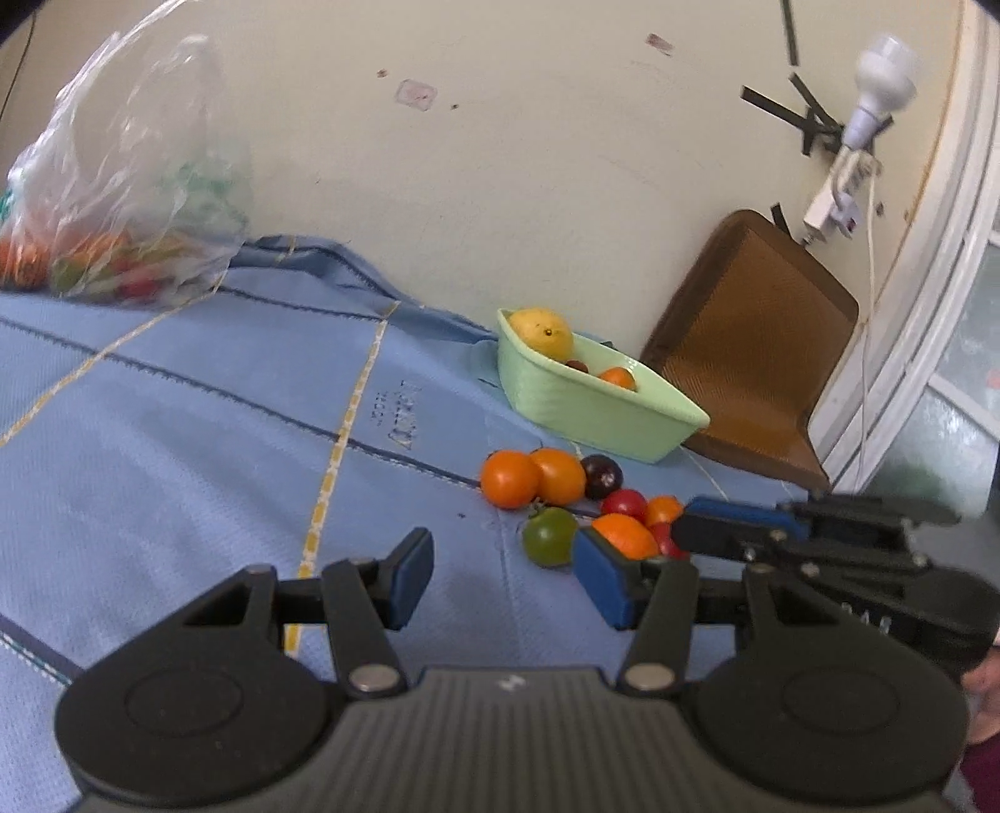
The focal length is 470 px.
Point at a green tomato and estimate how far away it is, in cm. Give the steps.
Pixel: (547, 537)
Edge pixels: (541, 566), (555, 507)
Span in the image = √((555 − 541)² + (566 − 507)²) = 61 px
Real span ≈ 2.7 cm
Distance from the camera = focal length × real span ÷ span in the image = 470 × 2.7 ÷ 61 = 20.8 cm
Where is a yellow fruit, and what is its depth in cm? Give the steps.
Pixel: (539, 328)
Edge pixels: (511, 313), (572, 346)
Span in the image = √((572 − 511)² + (346 − 313)²) = 69 px
Real span ≈ 6.2 cm
Distance from the camera = focal length × real span ÷ span in the image = 470 × 6.2 ÷ 69 = 42.2 cm
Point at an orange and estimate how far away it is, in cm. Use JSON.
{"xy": [637, 543], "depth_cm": 20.5}
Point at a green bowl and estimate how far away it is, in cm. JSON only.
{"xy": [644, 424], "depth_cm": 33.4}
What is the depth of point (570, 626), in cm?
18.0
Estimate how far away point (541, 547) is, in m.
0.20
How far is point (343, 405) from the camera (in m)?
0.25
